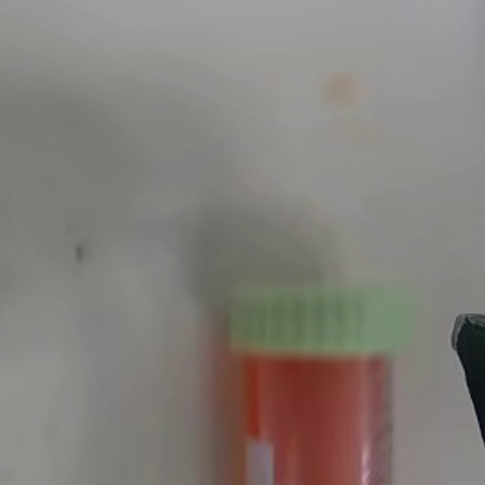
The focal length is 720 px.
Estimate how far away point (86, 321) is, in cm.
14.1
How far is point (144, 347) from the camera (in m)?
0.144
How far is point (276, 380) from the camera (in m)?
0.143
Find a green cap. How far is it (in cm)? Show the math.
Pixel: (298, 321)
Endpoints: (320, 288), (320, 356)
Span in the image = 356 − 288 = 68 px
True span ≈ 1.4 cm
Distance from the camera = focal length × true span / span in the image = 720 × 1.4 / 68 = 14.8 cm
